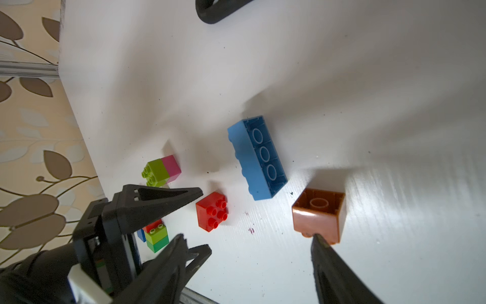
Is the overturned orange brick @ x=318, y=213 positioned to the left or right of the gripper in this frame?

right

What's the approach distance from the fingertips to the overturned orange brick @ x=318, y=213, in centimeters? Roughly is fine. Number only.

2

